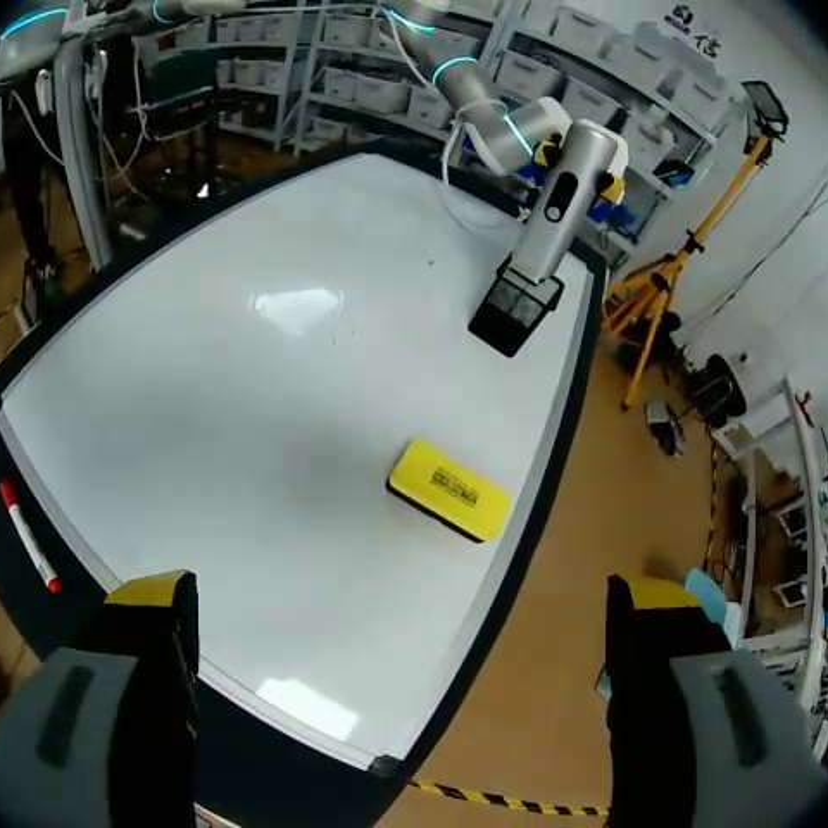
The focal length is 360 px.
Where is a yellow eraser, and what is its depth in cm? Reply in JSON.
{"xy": [437, 483], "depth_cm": 31.3}
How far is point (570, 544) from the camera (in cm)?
122.3
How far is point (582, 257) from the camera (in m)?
0.678
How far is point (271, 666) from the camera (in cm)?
22.8
